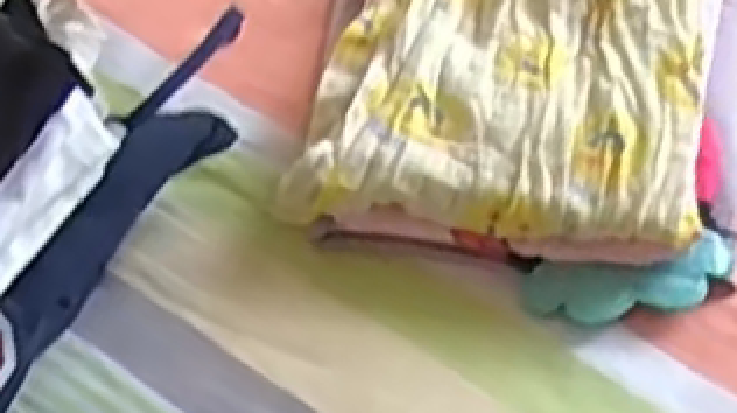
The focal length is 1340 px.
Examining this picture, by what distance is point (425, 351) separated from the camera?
0.708m

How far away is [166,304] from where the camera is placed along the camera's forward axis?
73.6 centimetres

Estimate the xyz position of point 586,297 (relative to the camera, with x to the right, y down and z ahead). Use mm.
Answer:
(115, 48, 718)

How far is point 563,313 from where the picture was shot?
2.346ft

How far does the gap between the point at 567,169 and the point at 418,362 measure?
5.04 inches

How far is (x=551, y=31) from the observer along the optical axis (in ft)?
2.509

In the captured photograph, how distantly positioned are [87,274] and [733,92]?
1.272ft

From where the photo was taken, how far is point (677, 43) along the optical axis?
747mm

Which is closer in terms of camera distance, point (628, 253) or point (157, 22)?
point (628, 253)

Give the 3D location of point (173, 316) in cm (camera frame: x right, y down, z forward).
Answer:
(-10.7, 6.0, 73.3)

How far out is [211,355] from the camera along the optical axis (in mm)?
716

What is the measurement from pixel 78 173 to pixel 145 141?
0.055m

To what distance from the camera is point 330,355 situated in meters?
0.714

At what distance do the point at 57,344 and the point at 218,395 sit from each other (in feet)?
0.303

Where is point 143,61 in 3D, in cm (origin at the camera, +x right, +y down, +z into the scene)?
(-14.4, -9.2, 84.6)

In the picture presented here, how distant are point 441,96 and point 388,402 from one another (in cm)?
17.2

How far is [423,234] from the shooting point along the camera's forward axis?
737 mm

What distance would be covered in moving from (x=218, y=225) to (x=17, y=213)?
141 millimetres

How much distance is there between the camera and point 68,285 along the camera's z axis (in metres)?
0.691

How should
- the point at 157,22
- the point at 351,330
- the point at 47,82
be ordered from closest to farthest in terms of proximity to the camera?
the point at 47,82 → the point at 351,330 → the point at 157,22

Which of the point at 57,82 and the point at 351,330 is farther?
the point at 351,330

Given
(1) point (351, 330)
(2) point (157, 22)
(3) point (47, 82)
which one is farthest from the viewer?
(2) point (157, 22)

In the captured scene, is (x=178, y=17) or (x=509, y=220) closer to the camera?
(x=509, y=220)
